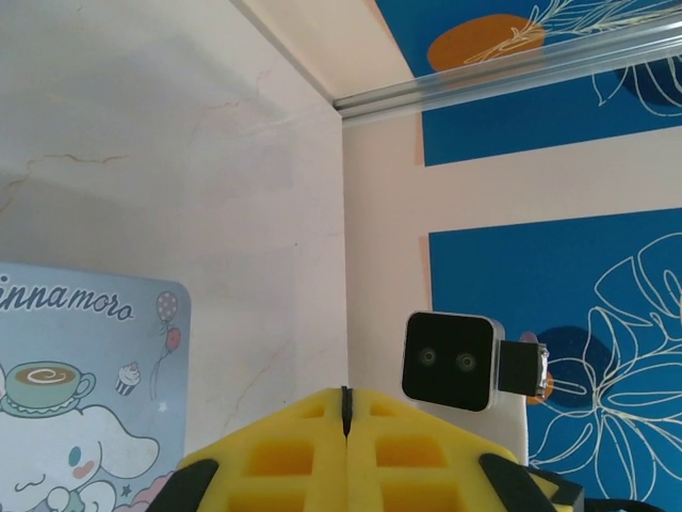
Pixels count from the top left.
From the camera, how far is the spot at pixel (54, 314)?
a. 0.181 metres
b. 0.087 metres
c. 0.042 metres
a
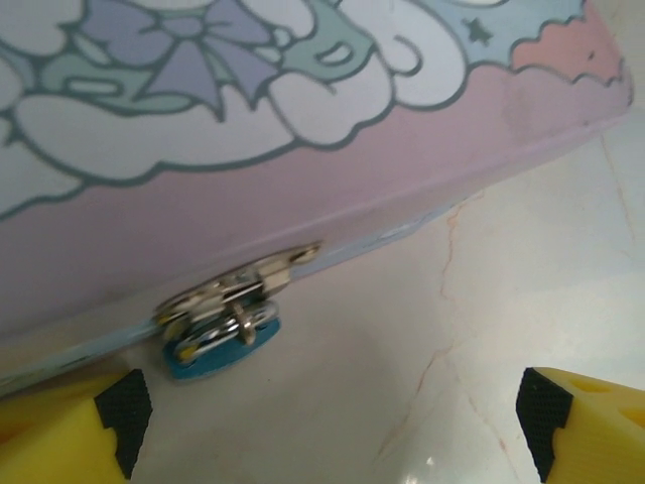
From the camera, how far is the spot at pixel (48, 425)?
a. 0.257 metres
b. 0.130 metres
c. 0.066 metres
c
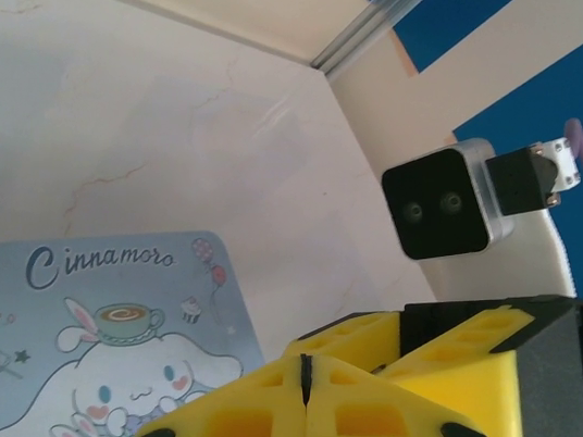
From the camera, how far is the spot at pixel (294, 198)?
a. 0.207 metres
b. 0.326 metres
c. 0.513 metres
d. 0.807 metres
c
